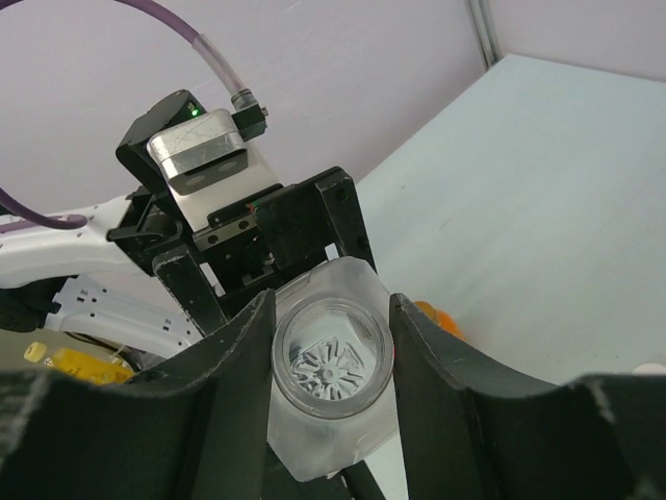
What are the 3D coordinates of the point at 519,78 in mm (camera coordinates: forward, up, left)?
(792, 342, -358)

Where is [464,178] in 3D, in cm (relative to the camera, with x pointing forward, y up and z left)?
(71.4, 13.0, -22.3)

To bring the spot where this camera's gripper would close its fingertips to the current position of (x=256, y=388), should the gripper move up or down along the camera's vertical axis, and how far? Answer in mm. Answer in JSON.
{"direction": "down", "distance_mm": 19}

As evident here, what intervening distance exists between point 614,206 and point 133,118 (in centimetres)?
74.0

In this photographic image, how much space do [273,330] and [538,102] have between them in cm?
76.9

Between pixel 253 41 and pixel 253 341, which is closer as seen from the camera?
pixel 253 341

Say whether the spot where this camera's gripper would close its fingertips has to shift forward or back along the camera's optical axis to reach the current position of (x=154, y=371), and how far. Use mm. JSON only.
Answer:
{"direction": "back", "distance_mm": 72}

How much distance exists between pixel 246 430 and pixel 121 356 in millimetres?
889

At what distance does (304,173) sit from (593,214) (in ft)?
1.764

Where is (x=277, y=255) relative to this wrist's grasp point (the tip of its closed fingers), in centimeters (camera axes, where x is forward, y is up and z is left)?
(11.2, 1.5, 3.7)

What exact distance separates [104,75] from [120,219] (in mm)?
396

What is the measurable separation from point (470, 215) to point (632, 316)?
27.0 cm

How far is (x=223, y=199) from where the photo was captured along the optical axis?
0.804ft

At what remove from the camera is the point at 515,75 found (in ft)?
2.639

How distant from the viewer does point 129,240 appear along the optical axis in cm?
34.2

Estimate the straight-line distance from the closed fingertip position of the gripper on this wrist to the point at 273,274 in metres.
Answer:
0.130

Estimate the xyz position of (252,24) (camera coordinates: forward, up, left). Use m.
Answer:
(0.678, 0.383, 0.143)

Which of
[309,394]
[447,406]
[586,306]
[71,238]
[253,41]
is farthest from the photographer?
[253,41]

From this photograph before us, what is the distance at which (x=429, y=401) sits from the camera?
8.6 centimetres

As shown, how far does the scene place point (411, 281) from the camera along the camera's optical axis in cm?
64.4

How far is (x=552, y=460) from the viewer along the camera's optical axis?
0.044 metres

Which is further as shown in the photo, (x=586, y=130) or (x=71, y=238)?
(x=586, y=130)

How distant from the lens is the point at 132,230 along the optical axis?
0.345m

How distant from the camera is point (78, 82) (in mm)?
613

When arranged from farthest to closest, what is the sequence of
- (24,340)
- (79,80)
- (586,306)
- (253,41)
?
(24,340) > (253,41) > (79,80) > (586,306)

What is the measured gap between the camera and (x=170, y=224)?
33.2cm

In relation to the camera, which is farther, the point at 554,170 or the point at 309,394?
the point at 554,170
